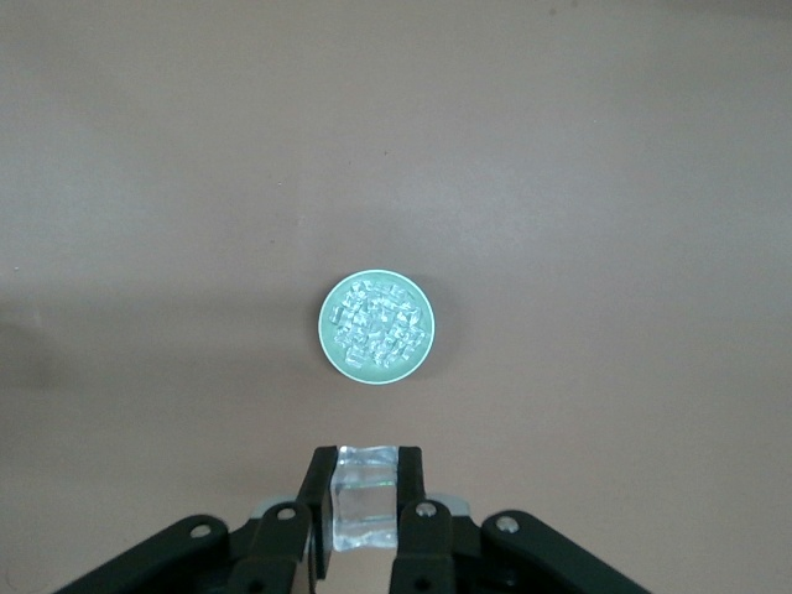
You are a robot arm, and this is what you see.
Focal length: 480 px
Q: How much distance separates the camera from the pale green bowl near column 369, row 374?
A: The depth is 582 mm.
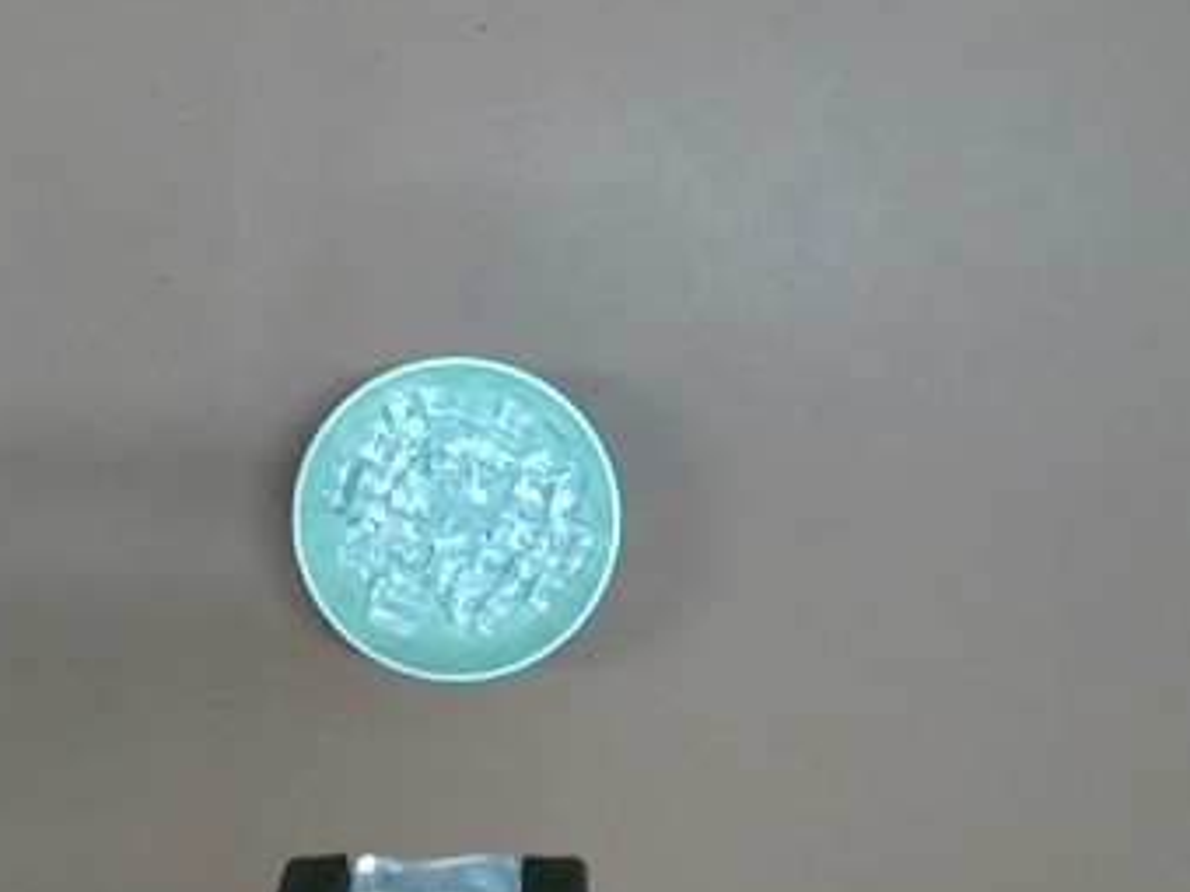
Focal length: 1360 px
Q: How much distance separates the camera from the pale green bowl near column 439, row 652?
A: The depth is 583 mm.
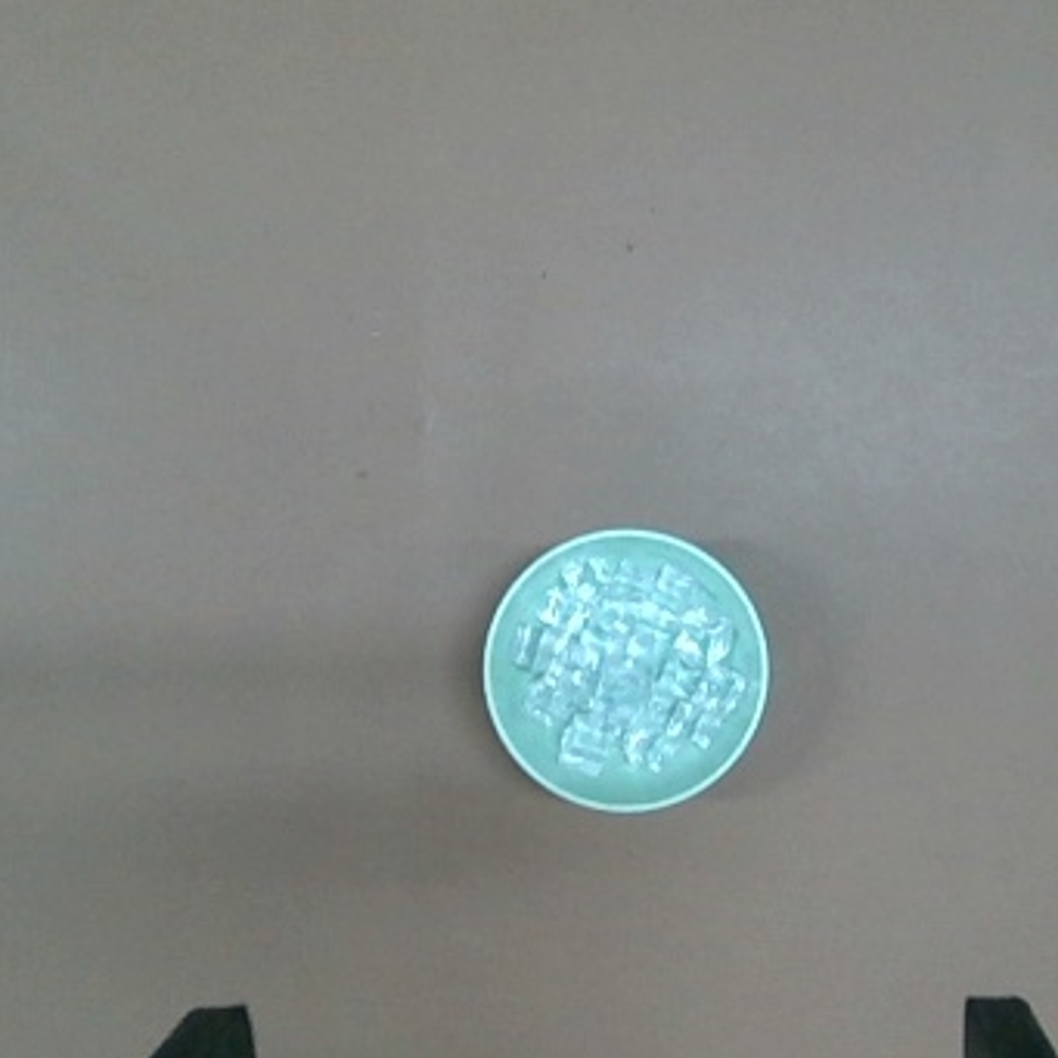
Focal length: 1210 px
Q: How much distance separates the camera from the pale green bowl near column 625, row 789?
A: The depth is 593 mm.
